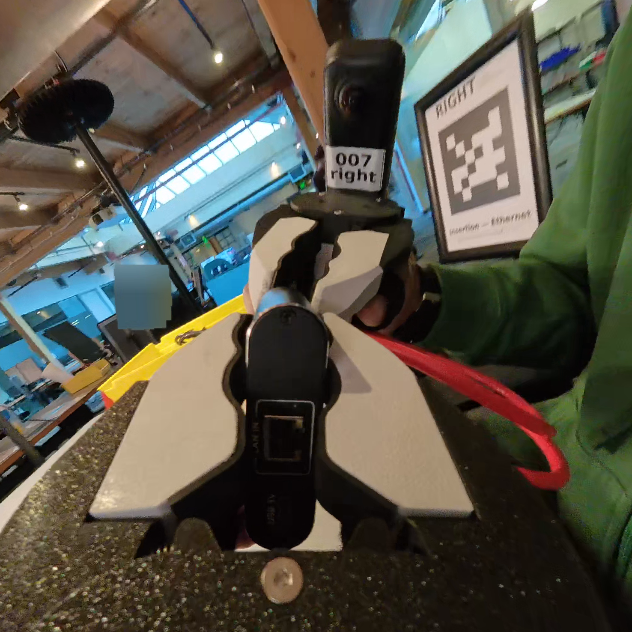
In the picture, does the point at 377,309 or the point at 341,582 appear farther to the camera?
the point at 377,309

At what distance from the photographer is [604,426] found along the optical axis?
0.23 metres

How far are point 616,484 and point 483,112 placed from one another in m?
0.57

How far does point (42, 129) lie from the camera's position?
4.724 feet

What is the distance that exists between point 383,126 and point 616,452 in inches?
9.58

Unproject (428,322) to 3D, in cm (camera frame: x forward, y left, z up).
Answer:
(32.1, -9.8, -0.8)

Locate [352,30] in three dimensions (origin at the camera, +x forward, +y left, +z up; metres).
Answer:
(5.463, -0.470, 4.073)

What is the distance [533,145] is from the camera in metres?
0.54

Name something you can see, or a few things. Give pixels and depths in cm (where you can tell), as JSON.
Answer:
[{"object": "empty port", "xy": [283, 436], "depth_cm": 9.2}, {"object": "framed sign", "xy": [483, 170], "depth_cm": 62.0}, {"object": "yellow bin", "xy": [159, 352]}, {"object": "black switch", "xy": [285, 379], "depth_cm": 9.1}, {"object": "cord", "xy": [475, 383]}]

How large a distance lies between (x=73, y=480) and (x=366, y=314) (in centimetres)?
15.9

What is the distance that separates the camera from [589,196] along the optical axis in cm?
34.0

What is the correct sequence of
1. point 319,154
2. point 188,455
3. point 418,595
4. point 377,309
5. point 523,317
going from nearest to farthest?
1. point 418,595
2. point 188,455
3. point 377,309
4. point 523,317
5. point 319,154

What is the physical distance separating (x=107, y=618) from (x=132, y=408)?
0.04m

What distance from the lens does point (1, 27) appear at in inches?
70.61

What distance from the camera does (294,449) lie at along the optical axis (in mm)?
92

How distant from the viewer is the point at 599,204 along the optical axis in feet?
0.99

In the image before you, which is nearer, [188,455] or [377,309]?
[188,455]

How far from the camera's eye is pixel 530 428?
15.1cm
